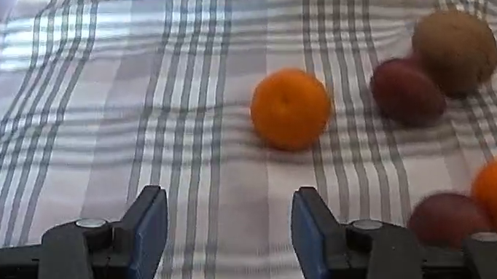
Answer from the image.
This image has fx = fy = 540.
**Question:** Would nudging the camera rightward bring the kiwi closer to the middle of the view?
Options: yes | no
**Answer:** yes

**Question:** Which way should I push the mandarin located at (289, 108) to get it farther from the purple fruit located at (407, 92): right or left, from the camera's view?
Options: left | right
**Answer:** left

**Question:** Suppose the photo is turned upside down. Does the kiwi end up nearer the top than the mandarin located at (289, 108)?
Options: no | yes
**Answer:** no

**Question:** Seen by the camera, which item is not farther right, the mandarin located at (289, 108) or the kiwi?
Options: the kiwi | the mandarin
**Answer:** the mandarin

